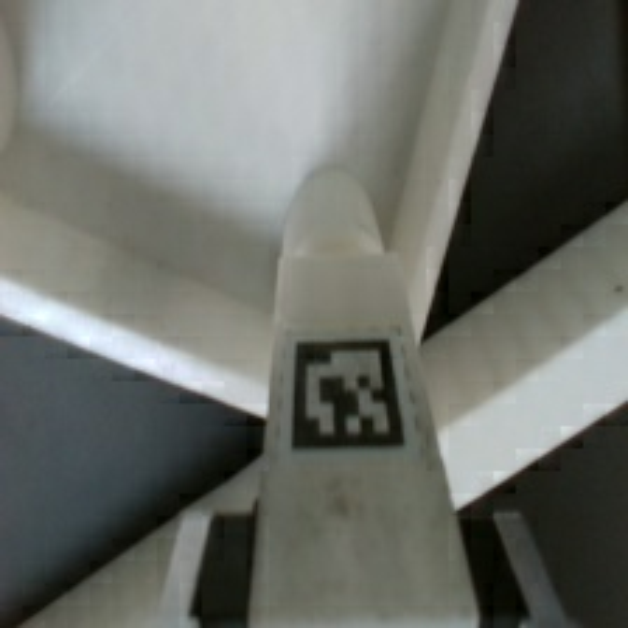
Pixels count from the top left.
Camera distance of point column 478, row 323? Measure in inches. Answer: 6
From this vantage point, how far off is point column 604, row 281? Measure in inches. Answer: 6
Tell me the distance between point column 590, row 346 and point column 606, row 242. Measure in inches. Answer: 1
Is the separation between point column 567, row 253 and the camera under 10 in? True or false? Answer: True.
depth of point column 186, row 138
Measure in inches. Answer: 6
Work out how far point column 590, row 346 is from the camera's viewpoint. Measure in inches. Answer: 5
Tell me whether point column 562, row 489 is closer to the camera than point column 606, row 242. True or false? Answer: False.
